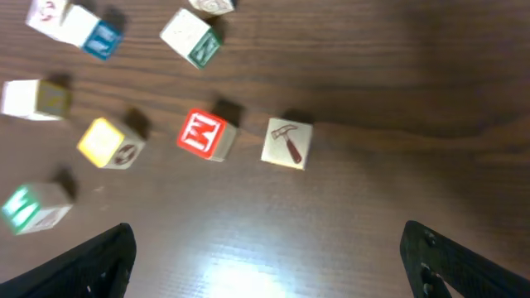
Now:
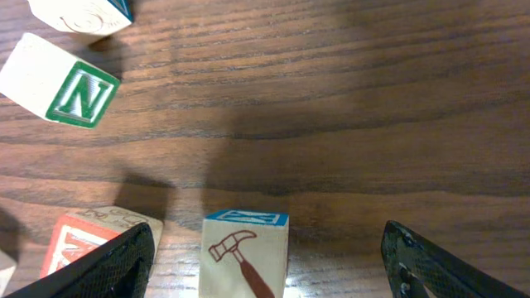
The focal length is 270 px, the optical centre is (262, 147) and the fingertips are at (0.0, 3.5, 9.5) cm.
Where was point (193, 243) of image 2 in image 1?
[255, 142]
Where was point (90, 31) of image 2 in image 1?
[211, 11]
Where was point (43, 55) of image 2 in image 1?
[190, 21]
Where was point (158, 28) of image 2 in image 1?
[249, 15]
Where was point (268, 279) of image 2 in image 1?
[300, 149]
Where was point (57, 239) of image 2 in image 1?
[188, 120]
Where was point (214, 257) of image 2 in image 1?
[273, 137]
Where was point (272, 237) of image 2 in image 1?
[305, 129]
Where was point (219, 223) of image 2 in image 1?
[277, 121]
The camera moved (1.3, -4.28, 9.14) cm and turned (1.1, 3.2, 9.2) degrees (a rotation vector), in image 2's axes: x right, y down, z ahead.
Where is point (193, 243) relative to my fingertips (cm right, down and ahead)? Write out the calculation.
Same point in image 1: (255, 142)
Lens distortion: small
Corrected for the turn = (255, 142) rotated by (-1.1, -3.2, -9.2) degrees = (240, 150)
Disparity in y = 150 - 243 = -93 px
Pixels from centre = 150 - 147 = 3 px
Depth = (focal length × move down - pixels from centre × move ahead) / disparity = (270 × (-4.28) - 3 × 9.14) / (-93) = (-1155.6 - 27.42) / (-93) = -1183.02 / (-93) = 12.7 cm
Right of the camera = (x - centre x) × depth / focal length = (193 - 262) × 12.7 / 270 = -3.2 cm
Down from the camera = (y - centre y) × depth / focal length = (243 - 147) × 12.7 / 270 = 4.5 cm
Offset = (right, down, depth) - fingertips = (-3.2, 4.5, 12.7) - (0.0, 3.5, 9.5) = (-3.2, 1.0, 3.2) cm
Between the fingers? no
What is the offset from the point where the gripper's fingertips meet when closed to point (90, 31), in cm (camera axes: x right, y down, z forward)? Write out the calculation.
Same point in image 1: (211, 11)
Lens distortion: small
Corrected for the turn = (211, 11) rotated by (-1.1, -3.2, -9.2) degrees = (175, 27)
Disparity in x = 175 - 90 = 85 px
Pixels from centre = 175 - 262 = -87 px
Depth = (focal length × move right - pixels from centre × move ahead) / disparity = (270 × 1.3 - (-87) × 9.14) / 85 = (351 - (-795.18)) / 85 = 1146.18 / 85 = 13.5 cm
Right of the camera = (x - centre x) × depth / focal length = (90 - 262) × 13.5 / 270 = -8.6 cm
Down from the camera = (y - centre y) × depth / focal length = (31 - 147) × 13.5 / 270 = -5.8 cm
Offset = (right, down, depth) - fingertips = (-8.6, -5.8, 13.5) - (0.0, 3.5, 9.5) = (-8.6, -9.3, 4.0) cm
Between the fingers? no
